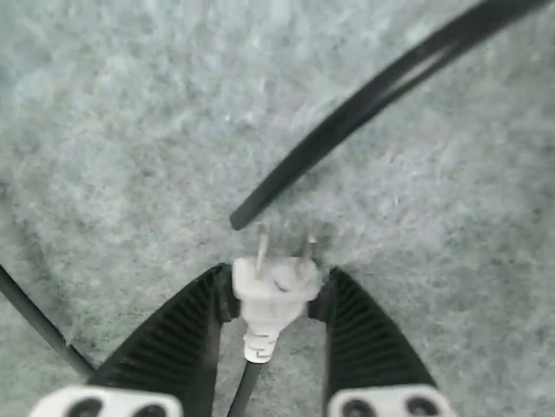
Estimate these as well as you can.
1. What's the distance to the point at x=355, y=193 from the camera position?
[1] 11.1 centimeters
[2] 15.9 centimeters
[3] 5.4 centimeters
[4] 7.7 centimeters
1
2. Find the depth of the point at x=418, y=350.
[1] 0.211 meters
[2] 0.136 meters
2
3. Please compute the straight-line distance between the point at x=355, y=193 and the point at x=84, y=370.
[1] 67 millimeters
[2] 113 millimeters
2
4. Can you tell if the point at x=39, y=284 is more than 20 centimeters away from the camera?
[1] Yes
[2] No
2
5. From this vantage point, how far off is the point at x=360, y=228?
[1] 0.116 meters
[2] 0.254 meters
1
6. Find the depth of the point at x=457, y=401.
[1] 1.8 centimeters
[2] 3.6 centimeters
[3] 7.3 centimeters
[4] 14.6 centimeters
4
